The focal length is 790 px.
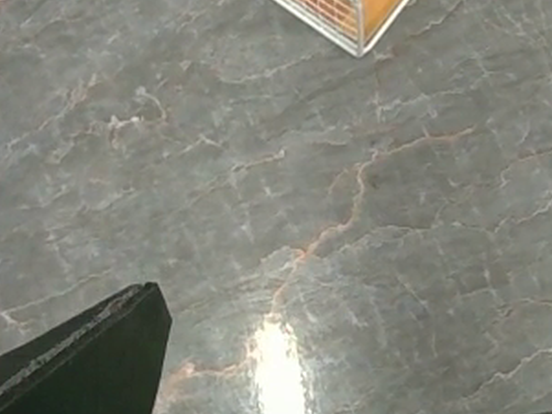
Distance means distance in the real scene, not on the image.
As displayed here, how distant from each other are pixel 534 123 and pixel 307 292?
0.182m

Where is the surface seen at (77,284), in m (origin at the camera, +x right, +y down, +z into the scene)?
(-0.119, 0.048, 0.514)

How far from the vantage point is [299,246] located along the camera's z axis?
50.0cm

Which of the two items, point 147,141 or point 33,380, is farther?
point 147,141

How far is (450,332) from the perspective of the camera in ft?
1.571

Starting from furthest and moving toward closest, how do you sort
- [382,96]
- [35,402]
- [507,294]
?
[382,96]
[507,294]
[35,402]

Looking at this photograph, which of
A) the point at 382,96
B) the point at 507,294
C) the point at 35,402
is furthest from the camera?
the point at 382,96

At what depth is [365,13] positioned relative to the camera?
51.0cm

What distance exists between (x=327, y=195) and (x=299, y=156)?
31mm

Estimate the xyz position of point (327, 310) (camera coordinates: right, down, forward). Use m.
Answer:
(0.033, 0.064, 0.491)

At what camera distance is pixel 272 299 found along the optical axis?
0.497 m

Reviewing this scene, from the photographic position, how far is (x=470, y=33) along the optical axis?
1.677ft

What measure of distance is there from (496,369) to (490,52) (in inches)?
8.08

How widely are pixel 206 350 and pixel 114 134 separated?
5.93 inches

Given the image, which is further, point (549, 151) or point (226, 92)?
point (226, 92)

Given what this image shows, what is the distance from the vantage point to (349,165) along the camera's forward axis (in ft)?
1.659

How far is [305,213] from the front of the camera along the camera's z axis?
504 mm

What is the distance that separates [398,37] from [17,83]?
250 mm

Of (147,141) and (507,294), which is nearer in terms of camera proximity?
(507,294)

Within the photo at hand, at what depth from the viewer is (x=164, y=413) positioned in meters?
0.493

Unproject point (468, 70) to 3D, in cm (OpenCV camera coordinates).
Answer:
(12.7, -9.0, 50.7)

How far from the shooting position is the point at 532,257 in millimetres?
480

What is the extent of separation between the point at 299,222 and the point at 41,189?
16.5cm
